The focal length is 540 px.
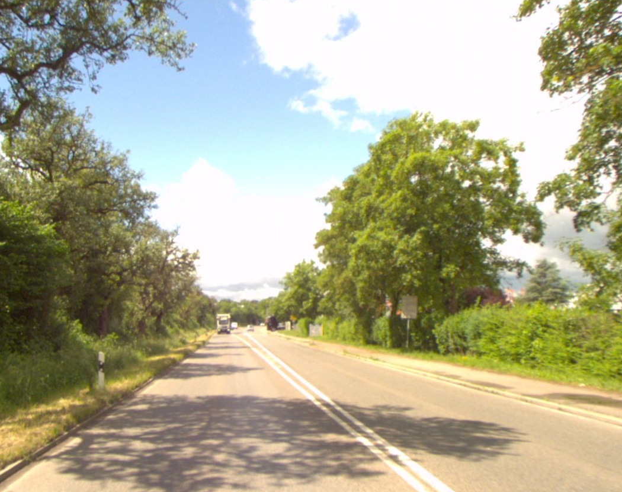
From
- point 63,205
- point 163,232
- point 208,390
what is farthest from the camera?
point 163,232

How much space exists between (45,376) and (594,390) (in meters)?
13.5

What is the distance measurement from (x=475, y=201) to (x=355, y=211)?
25.8 feet

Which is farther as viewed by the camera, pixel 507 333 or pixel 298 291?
pixel 298 291

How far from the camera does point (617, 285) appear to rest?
53.5 ft

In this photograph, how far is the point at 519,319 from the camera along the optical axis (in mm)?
20237

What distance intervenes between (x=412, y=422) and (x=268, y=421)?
2.42 metres

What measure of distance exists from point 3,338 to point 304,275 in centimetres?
5387

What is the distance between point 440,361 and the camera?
74.5 feet

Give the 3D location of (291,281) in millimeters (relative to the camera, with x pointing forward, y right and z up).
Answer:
(69637, -3126, -4666)

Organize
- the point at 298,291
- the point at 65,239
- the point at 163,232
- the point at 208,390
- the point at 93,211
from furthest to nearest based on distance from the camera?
the point at 298,291, the point at 163,232, the point at 93,211, the point at 65,239, the point at 208,390

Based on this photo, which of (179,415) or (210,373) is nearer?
(179,415)

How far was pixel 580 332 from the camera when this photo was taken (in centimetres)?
1689

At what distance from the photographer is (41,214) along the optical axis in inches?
740

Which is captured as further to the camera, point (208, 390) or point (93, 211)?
point (93, 211)

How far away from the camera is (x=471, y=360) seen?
806 inches

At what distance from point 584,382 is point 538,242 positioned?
14.9 m

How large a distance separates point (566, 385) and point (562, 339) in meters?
3.04

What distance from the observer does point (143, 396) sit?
41.2 feet

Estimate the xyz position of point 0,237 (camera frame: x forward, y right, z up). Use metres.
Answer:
(13.99, -8.65, 0.27)

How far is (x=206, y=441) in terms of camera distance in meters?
7.46

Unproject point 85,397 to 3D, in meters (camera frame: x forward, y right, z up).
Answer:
(11.60, -5.33, -3.49)

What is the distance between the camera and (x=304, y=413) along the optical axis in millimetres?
9639
